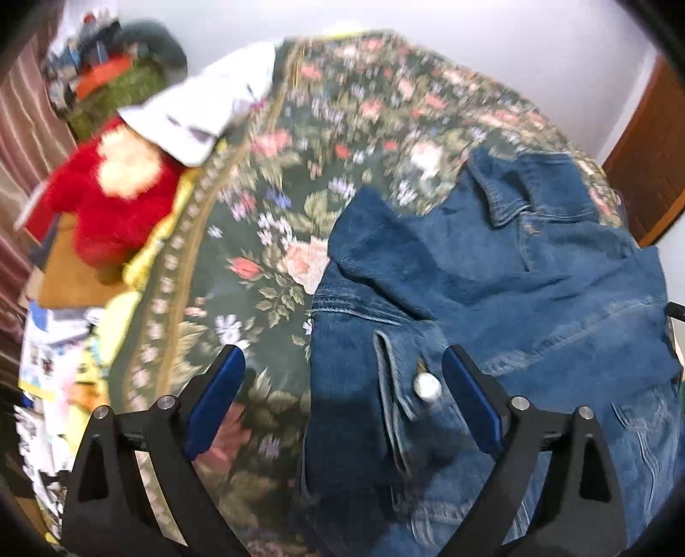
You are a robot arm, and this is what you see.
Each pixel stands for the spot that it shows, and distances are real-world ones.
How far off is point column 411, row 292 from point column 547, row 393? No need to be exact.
6 inches.

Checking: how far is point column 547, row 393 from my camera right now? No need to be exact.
6 inches.

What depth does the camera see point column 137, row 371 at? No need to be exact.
5 inches.

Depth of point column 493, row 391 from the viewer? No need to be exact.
3 inches.

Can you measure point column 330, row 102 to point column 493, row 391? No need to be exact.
17 inches.

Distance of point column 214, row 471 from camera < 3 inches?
No.

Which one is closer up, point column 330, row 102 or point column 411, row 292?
Point column 411, row 292.

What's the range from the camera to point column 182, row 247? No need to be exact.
7 inches.

